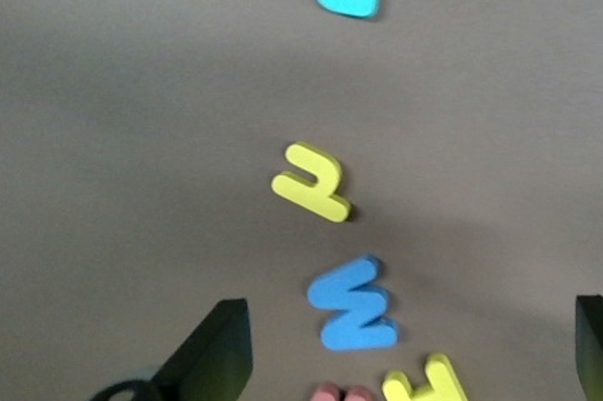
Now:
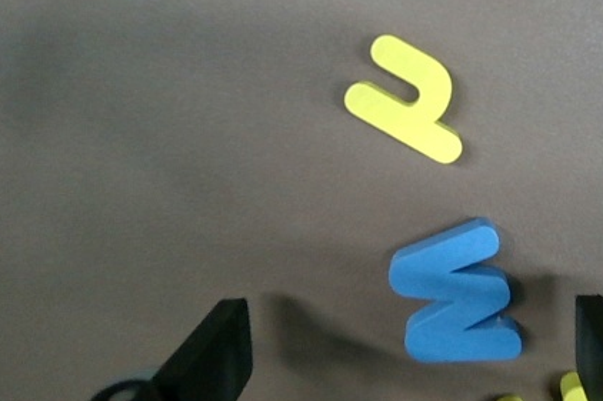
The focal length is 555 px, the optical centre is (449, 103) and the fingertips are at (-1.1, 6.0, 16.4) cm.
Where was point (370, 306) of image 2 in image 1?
[295, 316]
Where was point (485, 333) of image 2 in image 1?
[373, 329]
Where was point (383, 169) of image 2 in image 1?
[300, 226]
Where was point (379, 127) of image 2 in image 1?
[293, 201]
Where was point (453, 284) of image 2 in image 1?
[349, 299]
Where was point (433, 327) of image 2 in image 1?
[339, 328]
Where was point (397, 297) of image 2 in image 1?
[314, 309]
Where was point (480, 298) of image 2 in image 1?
[368, 307]
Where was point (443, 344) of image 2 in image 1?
[347, 338]
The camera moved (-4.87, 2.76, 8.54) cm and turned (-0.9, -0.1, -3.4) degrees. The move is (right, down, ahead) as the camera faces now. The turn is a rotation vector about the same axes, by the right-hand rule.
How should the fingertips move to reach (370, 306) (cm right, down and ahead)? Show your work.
Match in image 1: (295, 316)
Lens distortion: small
With the camera's turn undone = (295, 316) rotated by (0.9, 0.1, 3.4) degrees = (285, 297)
Parallax in x = 285 - 370 = -85 px
Pixels from centre = 285 - 449 = -164 px
Depth = (focal length · move right - pixels from centre · move ahead) / parallax = (555 · (-4.87) - (-164) · 8.54) / (-85) = (-2702.85 - (-1400.56)) / (-85) = -1302.29 / (-85) = 15.3 cm
Right of the camera = (x - centre x) · depth / focal length = (370 - 449) · 15.3 / 555 = -2.2 cm
Down from the camera = (y - centre y) · depth / focal length = (306 - 103) · 15.3 / 555 = 5.6 cm
Offset = (right, down, depth) - fingertips = (-2.2, 5.6, 15.3) - (-1.1, 6.0, 16.4) = (-1.1, -0.4, -1.1) cm
If I closed now, would that point be between the fingertips? yes
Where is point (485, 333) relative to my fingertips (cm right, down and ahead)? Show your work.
Match in image 1: (373, 329)
Lens distortion: small
With the camera's turn undone = (373, 329) rotated by (0.9, 0.1, 3.4) degrees = (362, 314)
Parallax in x = 362 - 485 = -123 px
Pixels from centre = 362 - 449 = -87 px
Depth = (focal length · move right - pixels from centre · move ahead) / parallax = (555 · (-4.87) - (-87) · 8.54) / (-123) = (-2702.85 - (-742.98)) / (-123) = -1959.87 / (-123) = 15.9 cm
Right of the camera = (x - centre x) · depth / focal length = (485 - 449) · 15.9 / 555 = 1.0 cm
Down from the camera = (y - centre y) · depth / focal length = (333 - 103) · 15.9 / 555 = 6.6 cm
Offset = (right, down, depth) - fingertips = (1.0, 6.6, 15.9) - (-1.1, 6.0, 16.4) = (2.1, 0.6, -0.5) cm
If I closed now, would that point be between the fingertips? maybe
